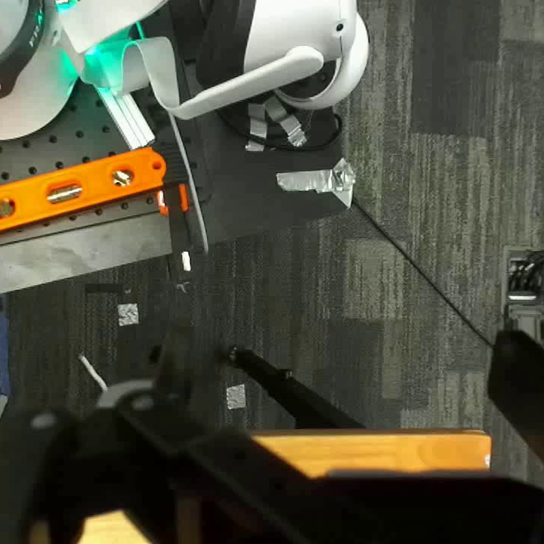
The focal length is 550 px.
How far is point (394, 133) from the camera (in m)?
1.503
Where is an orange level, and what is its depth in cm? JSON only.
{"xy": [85, 186], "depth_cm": 53.1}
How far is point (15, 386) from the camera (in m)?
1.344
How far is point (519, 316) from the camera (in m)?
1.589
